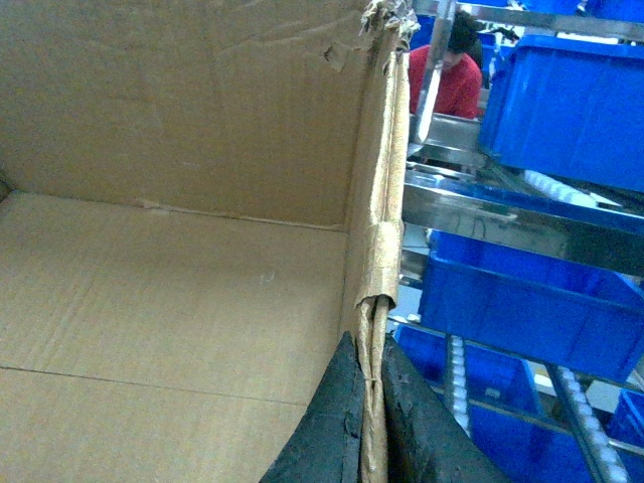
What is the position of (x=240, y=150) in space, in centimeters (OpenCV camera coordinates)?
(-5.9, -6.6, 26.9)

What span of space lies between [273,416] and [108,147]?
21.5 centimetres

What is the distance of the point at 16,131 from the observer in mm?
281

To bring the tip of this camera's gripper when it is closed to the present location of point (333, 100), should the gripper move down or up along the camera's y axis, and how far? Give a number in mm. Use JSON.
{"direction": "up", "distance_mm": 108}

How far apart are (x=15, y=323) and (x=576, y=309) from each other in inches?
35.31

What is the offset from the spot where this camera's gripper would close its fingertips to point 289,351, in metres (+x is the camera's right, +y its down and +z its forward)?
(-0.036, 0.045, 0.166)

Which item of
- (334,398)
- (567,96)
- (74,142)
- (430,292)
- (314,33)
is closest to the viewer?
(334,398)

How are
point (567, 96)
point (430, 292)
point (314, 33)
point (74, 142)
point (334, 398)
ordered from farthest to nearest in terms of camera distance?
point (430, 292) > point (567, 96) > point (74, 142) > point (314, 33) > point (334, 398)

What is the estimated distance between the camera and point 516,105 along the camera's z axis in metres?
0.609

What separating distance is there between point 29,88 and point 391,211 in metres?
0.257

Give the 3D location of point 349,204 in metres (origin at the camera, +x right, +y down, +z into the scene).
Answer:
(0.014, -0.032, 0.288)

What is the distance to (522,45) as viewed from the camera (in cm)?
58.2

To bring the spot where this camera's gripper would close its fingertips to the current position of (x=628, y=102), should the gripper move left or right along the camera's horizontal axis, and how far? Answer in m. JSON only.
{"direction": "right", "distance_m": 0.396}

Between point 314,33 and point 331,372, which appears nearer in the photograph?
point 331,372

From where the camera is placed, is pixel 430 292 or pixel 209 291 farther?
pixel 430 292

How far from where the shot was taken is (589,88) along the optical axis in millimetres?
551

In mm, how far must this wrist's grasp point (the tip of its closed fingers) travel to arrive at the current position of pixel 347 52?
163

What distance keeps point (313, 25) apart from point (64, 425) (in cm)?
26.3

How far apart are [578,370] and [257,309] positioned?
0.841 m

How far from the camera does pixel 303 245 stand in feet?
1.047

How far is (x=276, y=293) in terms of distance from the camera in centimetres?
29.4

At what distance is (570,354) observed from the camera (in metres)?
0.848

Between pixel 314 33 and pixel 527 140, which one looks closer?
pixel 314 33

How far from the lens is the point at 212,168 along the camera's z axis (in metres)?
0.288

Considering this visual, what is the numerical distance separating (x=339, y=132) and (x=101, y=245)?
0.208 metres

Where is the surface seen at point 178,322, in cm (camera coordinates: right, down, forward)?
(-10.4, 5.1, 27.8)

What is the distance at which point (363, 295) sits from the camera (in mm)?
95
